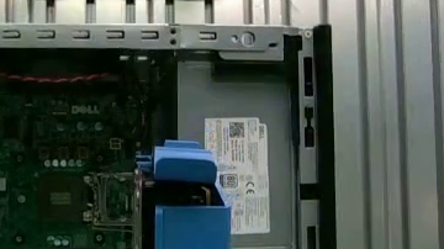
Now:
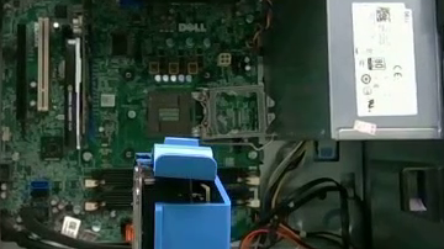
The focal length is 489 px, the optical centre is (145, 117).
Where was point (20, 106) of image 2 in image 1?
out of view
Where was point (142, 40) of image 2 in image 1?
[34, 122]
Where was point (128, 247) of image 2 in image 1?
out of view
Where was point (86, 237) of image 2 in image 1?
out of view
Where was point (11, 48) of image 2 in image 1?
out of view
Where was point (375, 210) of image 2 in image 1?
out of view
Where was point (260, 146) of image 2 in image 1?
hidden
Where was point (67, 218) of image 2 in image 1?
out of view
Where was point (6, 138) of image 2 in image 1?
out of view
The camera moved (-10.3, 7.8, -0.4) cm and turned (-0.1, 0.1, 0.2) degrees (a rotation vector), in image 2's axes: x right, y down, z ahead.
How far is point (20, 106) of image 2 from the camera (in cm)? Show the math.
In image 1: out of view, so can't triangulate
Depth ≈ 44.9 cm
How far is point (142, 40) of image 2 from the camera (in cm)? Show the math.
In image 1: (34, 122)
Lens distortion: small
With the camera's turn undone = (34, 122) rotated by (0.1, -0.1, -0.2) degrees = (33, 122)
Disparity in x = 33 - 142 = -109 px
Pixels from centre = 33 - 145 = -112 px
Depth = (focal length * move right - pixels from centre * move ahead) / disparity = (489 * (-10.3) - (-112) * (-0.4)) / (-109) = (-5036.7 - 44.8) / (-109) = -5081.5 / (-109) = 46.6 cm
